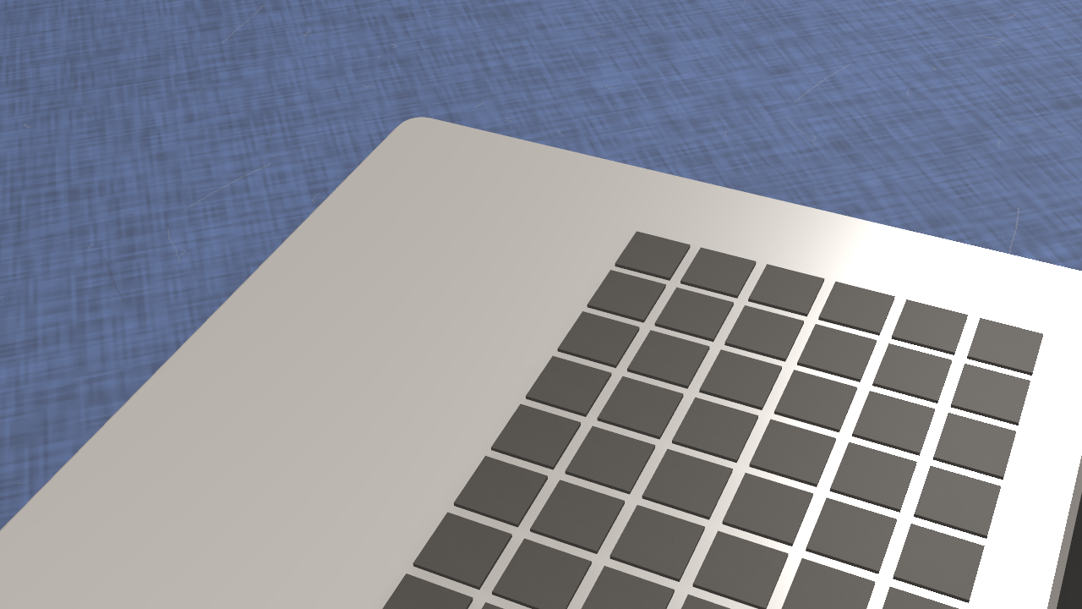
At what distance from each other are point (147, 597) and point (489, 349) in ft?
0.344

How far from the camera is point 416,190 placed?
409mm

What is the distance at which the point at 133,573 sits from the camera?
0.300 metres

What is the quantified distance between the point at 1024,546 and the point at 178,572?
7.21 inches

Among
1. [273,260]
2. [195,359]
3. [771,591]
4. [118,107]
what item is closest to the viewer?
[771,591]

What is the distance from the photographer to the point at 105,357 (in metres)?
0.373

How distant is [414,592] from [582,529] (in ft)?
0.130

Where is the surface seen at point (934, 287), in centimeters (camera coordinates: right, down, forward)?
(10.5, -0.5, 36.9)

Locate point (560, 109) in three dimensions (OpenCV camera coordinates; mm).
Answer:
(6, -65, 464)

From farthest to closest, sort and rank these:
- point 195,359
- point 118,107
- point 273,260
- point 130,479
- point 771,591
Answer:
point 118,107, point 273,260, point 195,359, point 130,479, point 771,591

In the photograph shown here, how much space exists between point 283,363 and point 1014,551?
179mm

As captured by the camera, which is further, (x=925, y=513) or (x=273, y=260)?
(x=273, y=260)

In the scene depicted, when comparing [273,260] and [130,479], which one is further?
[273,260]

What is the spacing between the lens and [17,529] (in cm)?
31.1

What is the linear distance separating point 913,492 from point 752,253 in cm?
9.3

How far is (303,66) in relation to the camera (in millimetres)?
490

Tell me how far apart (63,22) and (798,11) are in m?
0.274

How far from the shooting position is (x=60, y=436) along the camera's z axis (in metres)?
0.350

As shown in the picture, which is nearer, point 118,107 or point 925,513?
point 925,513

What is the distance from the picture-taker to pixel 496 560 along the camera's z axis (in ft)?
0.985

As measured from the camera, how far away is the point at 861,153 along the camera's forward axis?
1.444 feet

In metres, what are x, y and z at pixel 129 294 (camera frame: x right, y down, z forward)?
(-0.116, -0.003, 0.393)

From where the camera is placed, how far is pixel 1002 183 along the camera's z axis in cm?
42.6
